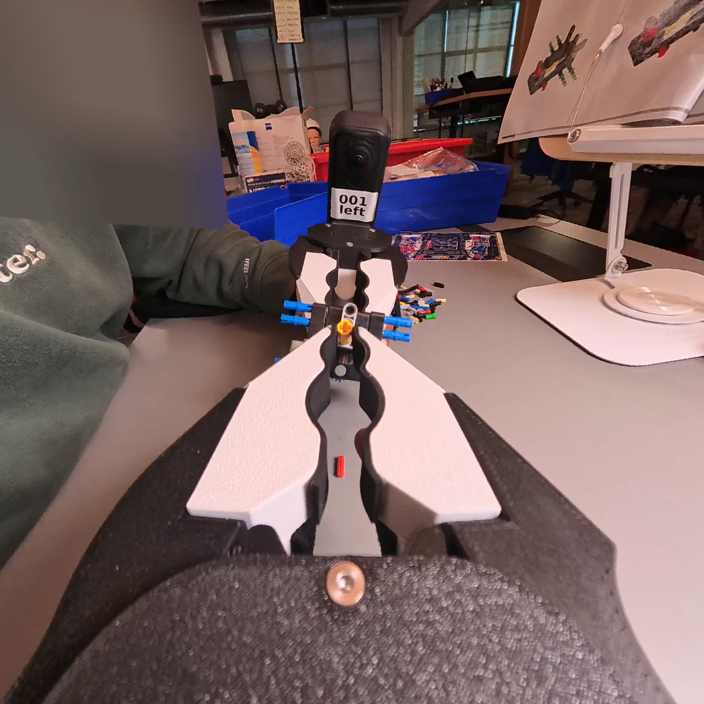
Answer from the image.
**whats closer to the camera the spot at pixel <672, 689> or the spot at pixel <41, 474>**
the spot at pixel <672, 689>

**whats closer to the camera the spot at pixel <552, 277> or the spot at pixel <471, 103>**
the spot at pixel <552, 277>

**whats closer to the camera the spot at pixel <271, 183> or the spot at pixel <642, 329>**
the spot at pixel <642, 329>

